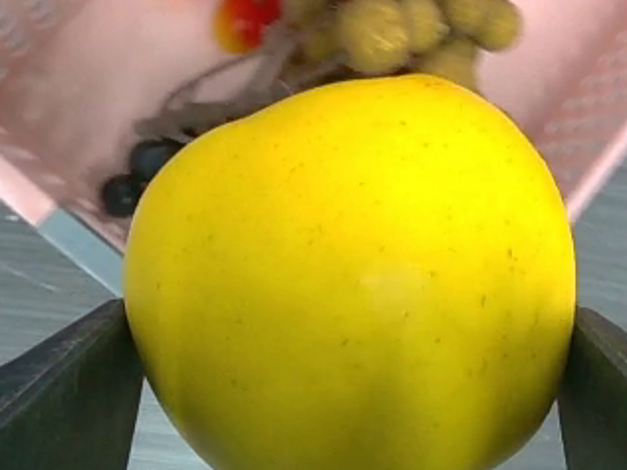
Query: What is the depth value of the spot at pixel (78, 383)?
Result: Looks like 11 centimetres.
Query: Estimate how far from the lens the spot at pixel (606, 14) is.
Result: It's about 38 centimetres away.
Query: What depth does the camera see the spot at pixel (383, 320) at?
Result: The depth is 11 centimetres.
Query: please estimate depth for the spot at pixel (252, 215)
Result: Roughly 11 centimetres.
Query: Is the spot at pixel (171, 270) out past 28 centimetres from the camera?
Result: No
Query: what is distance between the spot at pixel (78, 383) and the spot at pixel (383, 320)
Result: They're about 4 centimetres apart.
